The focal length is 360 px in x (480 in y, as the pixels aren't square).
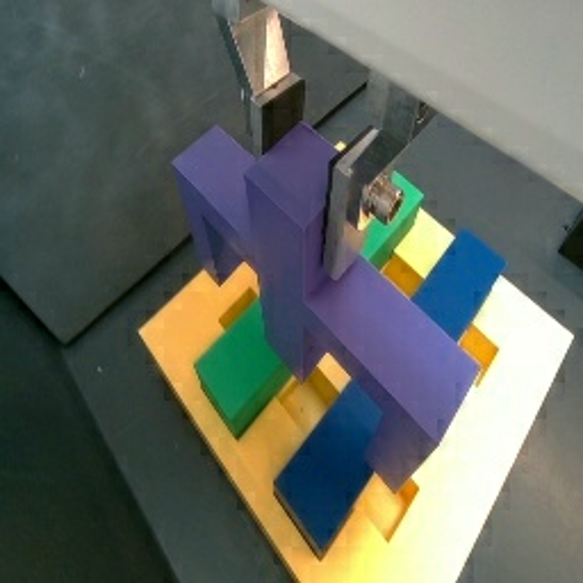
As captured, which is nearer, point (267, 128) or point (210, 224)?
point (267, 128)

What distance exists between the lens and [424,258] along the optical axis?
293mm

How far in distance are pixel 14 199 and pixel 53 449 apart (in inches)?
6.41

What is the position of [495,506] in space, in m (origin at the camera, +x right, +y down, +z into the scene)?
(0.157, 0.119, 0.264)

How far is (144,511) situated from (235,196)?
0.647 ft

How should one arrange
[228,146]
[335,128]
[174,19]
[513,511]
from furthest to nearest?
1. [335,128]
2. [174,19]
3. [513,511]
4. [228,146]

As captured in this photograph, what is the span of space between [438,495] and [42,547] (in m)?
0.217

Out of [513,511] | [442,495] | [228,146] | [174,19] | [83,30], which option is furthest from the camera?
[174,19]

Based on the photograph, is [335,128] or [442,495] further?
[335,128]

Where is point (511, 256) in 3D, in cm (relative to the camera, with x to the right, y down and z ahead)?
(23.2, -2.9, 36.1)

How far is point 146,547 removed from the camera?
0.242 meters

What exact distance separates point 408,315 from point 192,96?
11.76 inches

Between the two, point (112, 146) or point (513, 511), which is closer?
point (513, 511)

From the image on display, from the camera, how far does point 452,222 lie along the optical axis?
0.381 meters

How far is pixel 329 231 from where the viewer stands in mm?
127

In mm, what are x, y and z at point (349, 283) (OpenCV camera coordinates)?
(27, -3, 150)

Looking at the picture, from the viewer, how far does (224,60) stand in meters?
0.369

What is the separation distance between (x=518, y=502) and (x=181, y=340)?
26.8 centimetres

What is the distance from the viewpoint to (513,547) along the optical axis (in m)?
0.252

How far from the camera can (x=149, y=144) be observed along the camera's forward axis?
337mm

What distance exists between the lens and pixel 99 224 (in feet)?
1.051

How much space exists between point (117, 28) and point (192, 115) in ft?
0.271

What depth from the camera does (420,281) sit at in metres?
0.290
